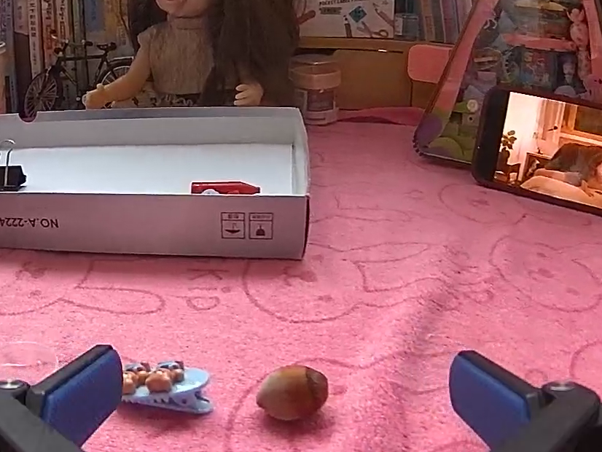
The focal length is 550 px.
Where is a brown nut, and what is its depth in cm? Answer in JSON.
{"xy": [292, 394], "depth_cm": 17.0}
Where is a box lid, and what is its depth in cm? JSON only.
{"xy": [79, 224], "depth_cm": 27.6}
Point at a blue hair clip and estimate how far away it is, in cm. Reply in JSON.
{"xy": [176, 392], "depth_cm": 17.0}
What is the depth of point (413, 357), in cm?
20.8
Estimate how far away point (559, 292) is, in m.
0.25
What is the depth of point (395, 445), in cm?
16.3
